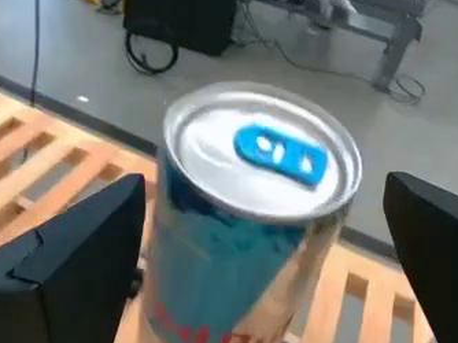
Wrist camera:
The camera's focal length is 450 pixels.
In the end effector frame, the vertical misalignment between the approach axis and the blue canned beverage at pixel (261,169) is 0.3 cm up.
